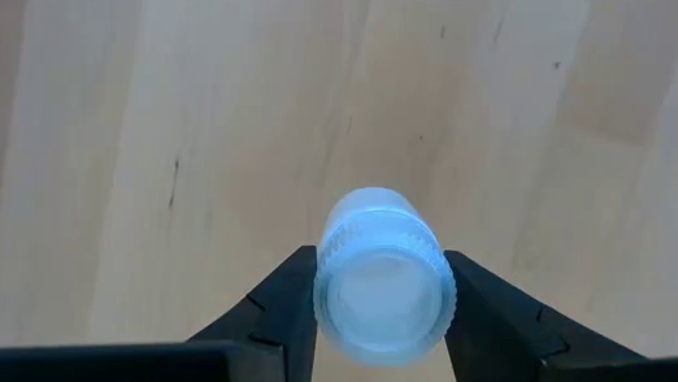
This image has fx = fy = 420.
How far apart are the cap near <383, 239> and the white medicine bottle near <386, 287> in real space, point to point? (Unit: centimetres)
They're about 1.0 cm apart.

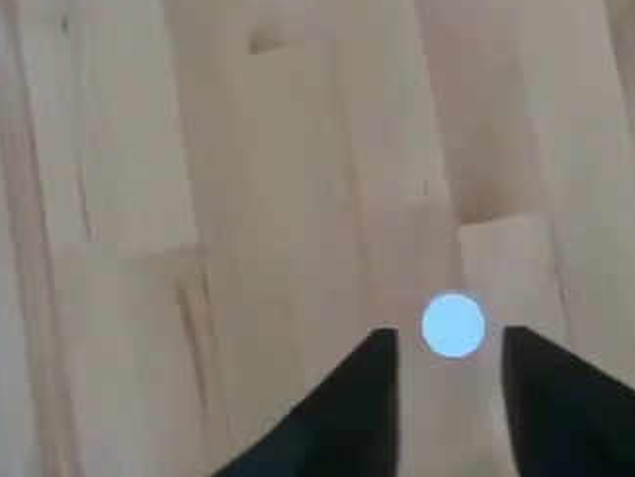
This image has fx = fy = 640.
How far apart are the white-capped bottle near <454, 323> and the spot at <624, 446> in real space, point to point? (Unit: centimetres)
They're about 19.9 cm apart.

